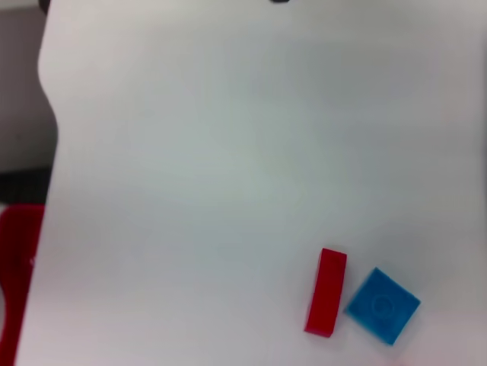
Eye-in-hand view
Q1. Any idea how far the blue block located at column 382, row 306 is from the flat red block located at column 326, row 291? No need to be exact.
A1. 34 mm.

Q2. What's the actual width across the flat red block located at column 326, row 291? No need to be exact.
A2. 16 mm.

Q3. What's the distance to the blue block located at column 382, row 306 from the camera position? No need to be exact.
A3. 277 mm.

